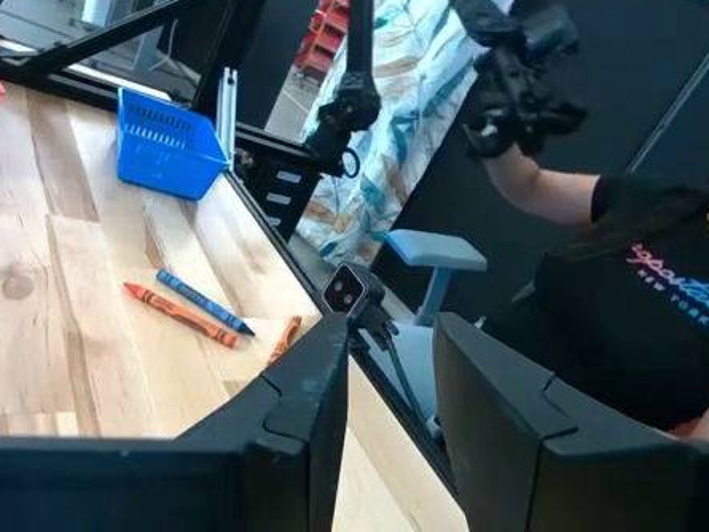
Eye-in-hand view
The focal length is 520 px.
How big is the sideways gap from the hand to the orange crayon at 148,298, and which way in inches? Say it as you would aloud.
six inches to the left

how far ahead along the gripper direction is the orange crayon at 148,298
Report lengths in inches. Say it as you would aloud.
ten inches

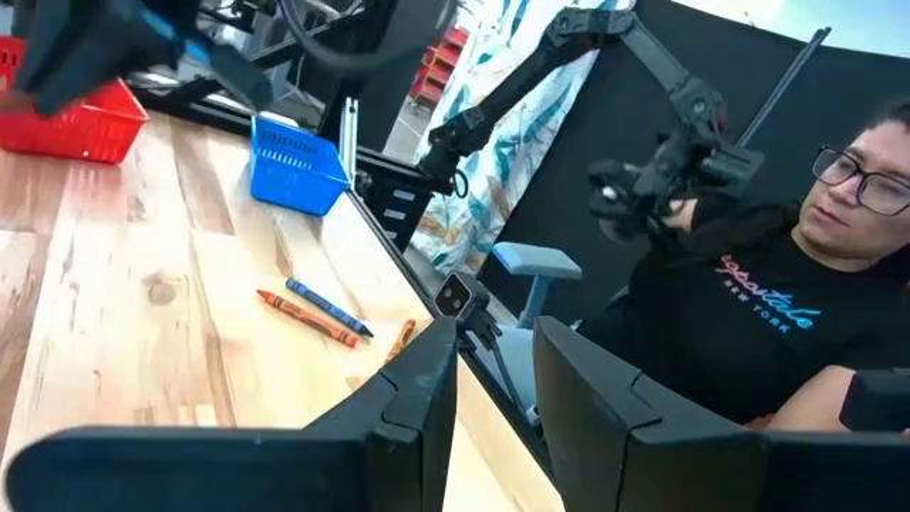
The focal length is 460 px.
How big is the sideways gap from the hand to the blue crayon at 295,285, and which way in inches? Say it as you would aloud.
six inches to the left

how far ahead along the gripper direction is the blue crayon at 295,285
Report lengths in inches. Say it as you would aloud.
eleven inches

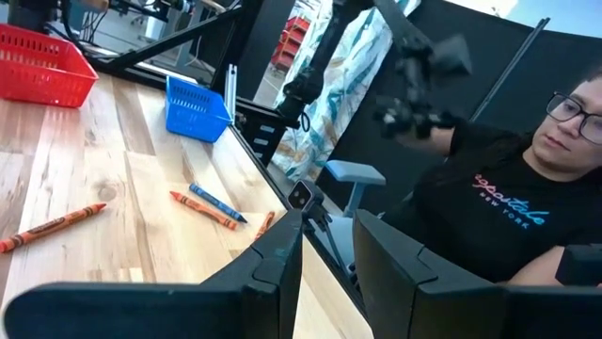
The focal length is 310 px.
How big is the sideways gap from the hand to the blue crayon at 195,188, and which way in inches? Say it as you would aloud.
six inches to the left

how far ahead along the gripper direction is the orange crayon at 17,240
Report lengths in inches. Say it as you would aloud.
four inches

